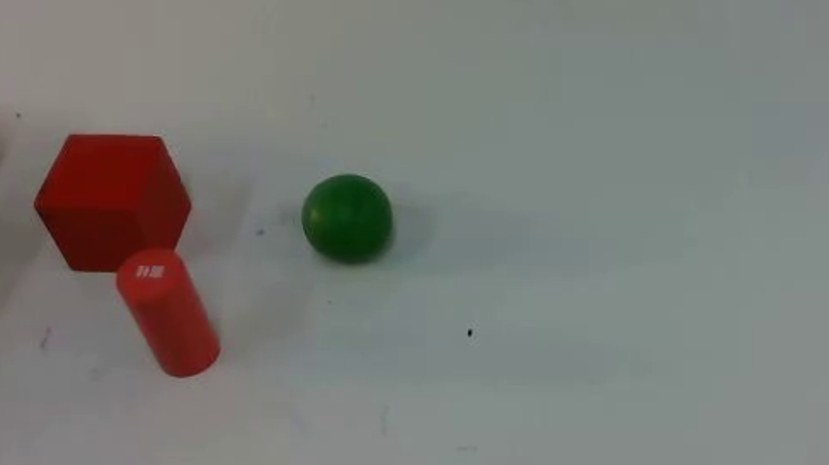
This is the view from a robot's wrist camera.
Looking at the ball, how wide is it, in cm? I'd estimate 4.3 centimetres.
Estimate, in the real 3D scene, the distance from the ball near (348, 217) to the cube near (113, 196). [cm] Estimated: 10.8 centimetres.
